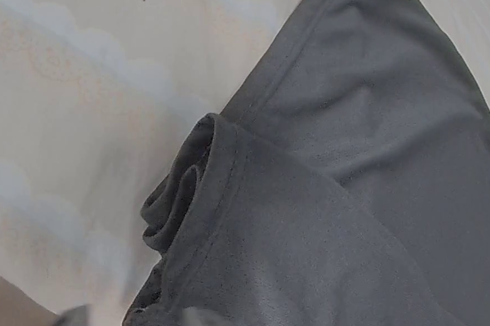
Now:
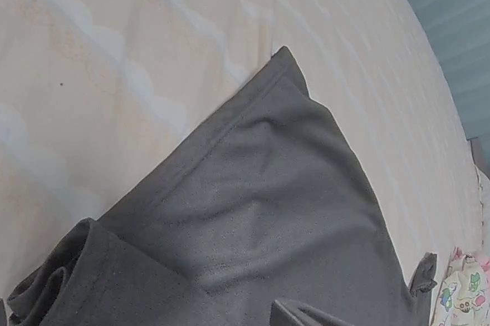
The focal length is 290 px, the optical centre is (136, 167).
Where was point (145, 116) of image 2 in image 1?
[234, 15]
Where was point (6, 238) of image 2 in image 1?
[126, 155]
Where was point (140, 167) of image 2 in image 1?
[242, 64]
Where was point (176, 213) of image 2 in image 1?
[290, 105]
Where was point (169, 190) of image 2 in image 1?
[277, 82]
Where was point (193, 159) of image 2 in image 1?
[292, 49]
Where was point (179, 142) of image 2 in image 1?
[273, 36]
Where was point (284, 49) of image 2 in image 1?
out of view
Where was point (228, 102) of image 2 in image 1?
out of view
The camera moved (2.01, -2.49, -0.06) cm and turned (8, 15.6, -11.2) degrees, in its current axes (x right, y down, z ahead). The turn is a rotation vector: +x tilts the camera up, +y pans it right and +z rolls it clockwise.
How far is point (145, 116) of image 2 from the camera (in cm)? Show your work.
Match in image 1: (234, 15)
Lens distortion: too large to triangulate
Estimated depth ≈ 16.8 cm
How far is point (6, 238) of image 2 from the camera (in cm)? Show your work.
Match in image 1: (126, 155)
Lens distortion: too large to triangulate
Estimated depth ≈ 12.5 cm
